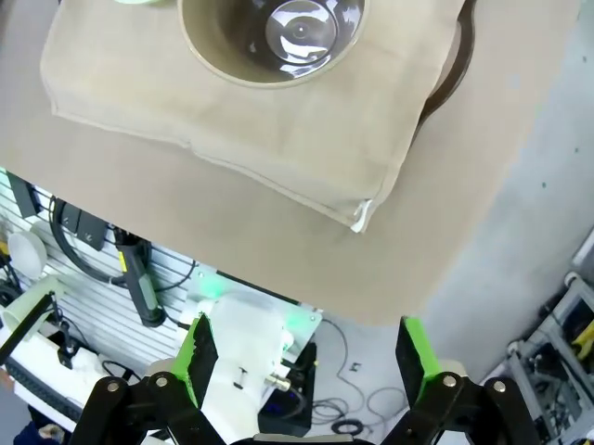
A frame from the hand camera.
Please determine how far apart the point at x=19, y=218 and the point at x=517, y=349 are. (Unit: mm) around 2080 millimeters
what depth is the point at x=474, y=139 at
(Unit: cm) around 29 centimeters
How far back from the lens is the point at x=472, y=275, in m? around 1.36 meters
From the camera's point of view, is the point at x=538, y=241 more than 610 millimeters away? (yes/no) yes
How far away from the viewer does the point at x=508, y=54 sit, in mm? around 250 millimeters
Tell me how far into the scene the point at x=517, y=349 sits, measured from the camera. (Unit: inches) around 57 inches
